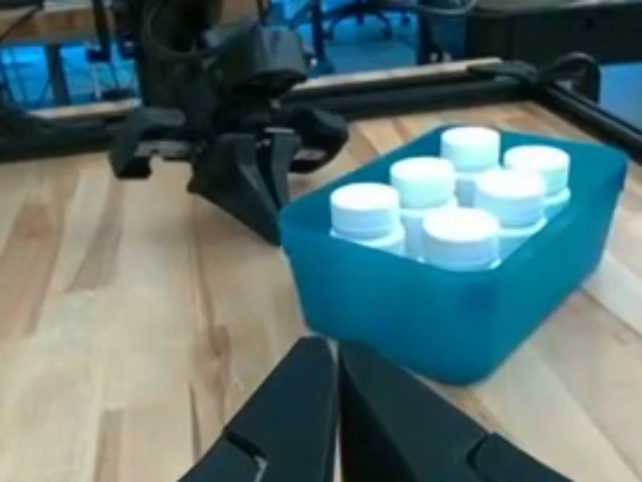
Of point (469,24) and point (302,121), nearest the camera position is point (302,121).
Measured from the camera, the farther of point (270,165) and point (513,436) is point (270,165).
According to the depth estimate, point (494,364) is 14.6 inches from the camera.
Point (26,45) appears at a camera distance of 64.9 inches.
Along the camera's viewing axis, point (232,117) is 20.8 inches out.
